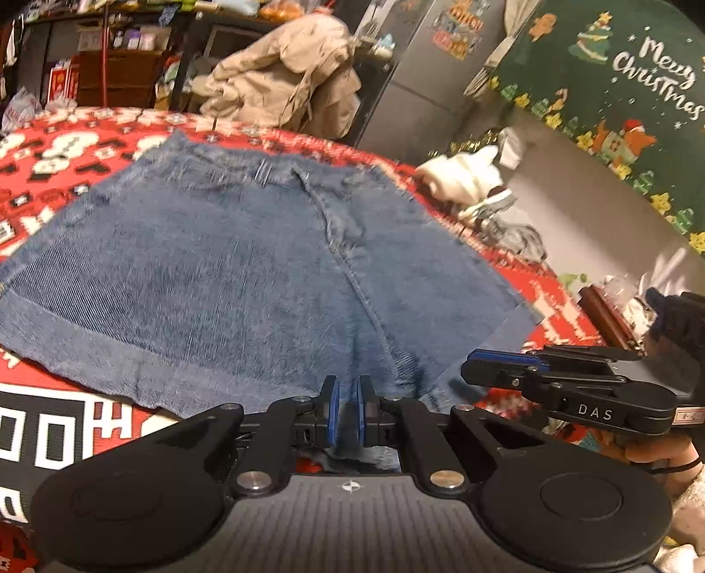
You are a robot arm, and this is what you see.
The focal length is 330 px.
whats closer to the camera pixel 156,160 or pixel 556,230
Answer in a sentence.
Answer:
Looking at pixel 156,160 and pixel 556,230, the camera sits closer to pixel 156,160.
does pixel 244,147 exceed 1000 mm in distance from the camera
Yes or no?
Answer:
no
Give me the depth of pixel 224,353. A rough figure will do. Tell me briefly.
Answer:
The z-distance from the camera to pixel 224,353 is 175 mm.
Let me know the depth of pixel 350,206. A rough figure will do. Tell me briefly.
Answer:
Judging by eye, pixel 350,206 is 362 mm from the camera.
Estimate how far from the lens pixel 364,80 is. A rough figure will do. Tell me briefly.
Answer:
From the lens, pixel 364,80 is about 1350 mm away.
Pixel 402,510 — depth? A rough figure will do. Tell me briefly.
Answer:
The distance between the lens and pixel 402,510 is 52 mm.
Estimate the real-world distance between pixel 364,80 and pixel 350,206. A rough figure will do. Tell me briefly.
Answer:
The distance from pixel 364,80 to pixel 350,206 is 1423 mm.
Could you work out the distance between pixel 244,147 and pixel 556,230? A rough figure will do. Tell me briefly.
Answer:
The distance separating pixel 244,147 and pixel 556,230 is roughly 1199 mm.
